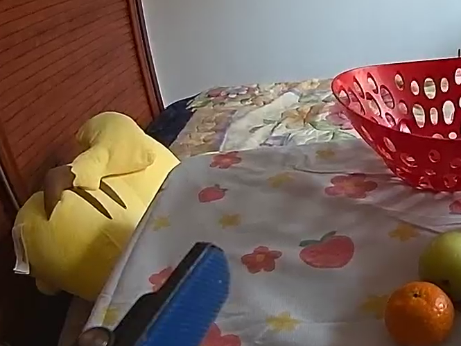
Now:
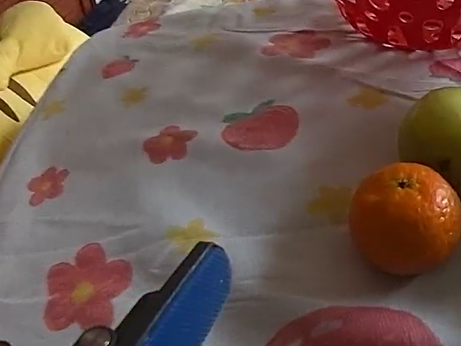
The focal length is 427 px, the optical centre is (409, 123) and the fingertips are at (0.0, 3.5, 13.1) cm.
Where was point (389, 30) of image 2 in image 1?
[419, 178]
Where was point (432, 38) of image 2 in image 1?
[451, 184]
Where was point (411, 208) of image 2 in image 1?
[419, 309]
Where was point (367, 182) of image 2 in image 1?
[396, 293]
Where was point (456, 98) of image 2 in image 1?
[455, 241]
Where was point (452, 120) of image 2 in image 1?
[449, 256]
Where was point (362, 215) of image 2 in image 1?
[392, 313]
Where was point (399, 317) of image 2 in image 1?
out of view
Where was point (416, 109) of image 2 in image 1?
[430, 246]
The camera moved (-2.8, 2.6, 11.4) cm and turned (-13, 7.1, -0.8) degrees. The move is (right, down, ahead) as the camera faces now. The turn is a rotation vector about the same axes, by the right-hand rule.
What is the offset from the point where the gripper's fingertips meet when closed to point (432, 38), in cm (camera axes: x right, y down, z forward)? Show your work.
Match in image 1: (451, 184)
Lens distortion: small
Without the rotation = (451, 184) rotated by (13, -7.1, 0.8) degrees = (397, 87)
Shift in y = 87 − 38 = 49 px
Pixels from centre = 87 − 123 = -36 px
Depth = (focal length × move down − pixels from centre × move ahead) ÷ shift = (427 × 2.6 − (-36) × 11.4) ÷ 49 = (1110.2 − (-410.4)) ÷ 49 = 1520.6 ÷ 49 = 31.0 cm
Right of the camera = (x − centre x) × depth ÷ focal length = (432 − 409) × 31.0 ÷ 427 = 1.7 cm
Down from the camera = (y − centre y) × depth ÷ focal length = (38 − 123) × 31.0 ÷ 427 = -6.2 cm
Offset = (right, down, depth) − fingertips = (1.7, -6.2, 31.0) − (0.0, 3.5, 13.1) = (1.7, -9.7, 17.9) cm
Is that point where the fingertips would close? no
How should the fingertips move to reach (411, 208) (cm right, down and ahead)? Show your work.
Match in image 1: (419, 309)
Lens distortion: significant, but it mostly cancels in the depth
Without the rotation = (419, 309) rotated by (13, -7.1, 0.8) degrees = (365, 203)
Shift in x = 365 − 411 = -46 px
Pixels from centre = 365 − 409 = -44 px
Depth = (focal length × move right − pixels from centre × move ahead) ÷ shift = (427 × (-2.8) − (-44) × 11.4) ÷ (-46) = (-1195.6 − (-501.6)) ÷ (-46) = -694 ÷ (-46) = 15.1 cm
Right of the camera = (x − centre x) × depth ÷ focal length = (411 − 409) × 15.1 ÷ 427 = 0.1 cm
Down from the camera = (y − centre y) × depth ÷ focal length = (208 − 123) × 15.1 ÷ 427 = 3.0 cm
Offset = (right, down, depth) − fingertips = (0.1, 3.0, 15.1) − (0.0, 3.5, 13.1) = (0.1, -0.5, 2.0) cm
Is that point where the fingertips would close? no
